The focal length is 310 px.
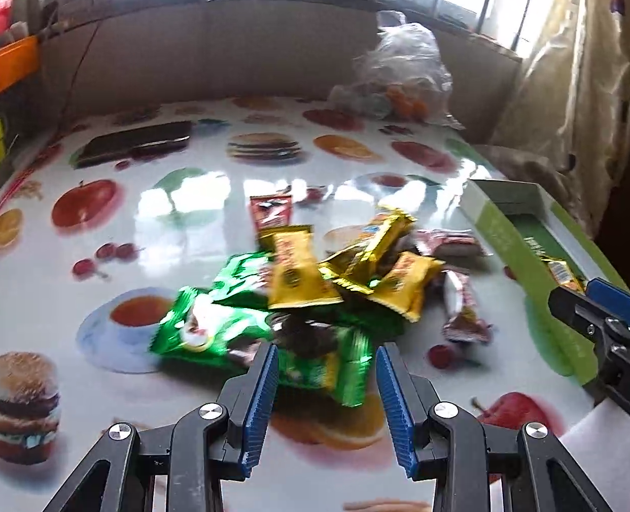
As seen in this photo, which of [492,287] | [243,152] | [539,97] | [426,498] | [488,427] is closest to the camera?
[488,427]

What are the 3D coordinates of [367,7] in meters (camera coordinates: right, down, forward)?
(0.098, -0.493, 0.466)

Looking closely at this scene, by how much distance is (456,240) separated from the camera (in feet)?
0.845

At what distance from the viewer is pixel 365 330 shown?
0.626 ft

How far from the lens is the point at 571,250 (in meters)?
0.301

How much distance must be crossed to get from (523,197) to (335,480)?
15.97 inches

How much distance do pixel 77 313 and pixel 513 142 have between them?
906mm

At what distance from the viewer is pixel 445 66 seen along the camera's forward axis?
0.574m

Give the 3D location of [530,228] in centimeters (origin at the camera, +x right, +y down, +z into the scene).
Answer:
(26.8, -3.8, 32.1)

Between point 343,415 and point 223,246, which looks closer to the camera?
point 343,415

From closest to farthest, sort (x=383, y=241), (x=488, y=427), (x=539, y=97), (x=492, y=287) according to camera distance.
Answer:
(x=488, y=427), (x=383, y=241), (x=492, y=287), (x=539, y=97)

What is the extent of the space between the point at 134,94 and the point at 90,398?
546mm

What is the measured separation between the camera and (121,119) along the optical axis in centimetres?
42.1

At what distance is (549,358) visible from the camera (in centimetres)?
19.7

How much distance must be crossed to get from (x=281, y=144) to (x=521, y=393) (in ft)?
1.219

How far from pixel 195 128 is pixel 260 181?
18.3 cm

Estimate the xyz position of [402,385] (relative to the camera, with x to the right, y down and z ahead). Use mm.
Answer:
(26, 38, 84)

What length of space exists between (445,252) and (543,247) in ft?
0.515

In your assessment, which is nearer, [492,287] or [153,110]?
[492,287]

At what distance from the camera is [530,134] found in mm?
630

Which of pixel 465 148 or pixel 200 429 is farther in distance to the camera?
pixel 465 148

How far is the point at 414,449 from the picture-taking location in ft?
0.204

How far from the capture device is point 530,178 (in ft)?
1.909
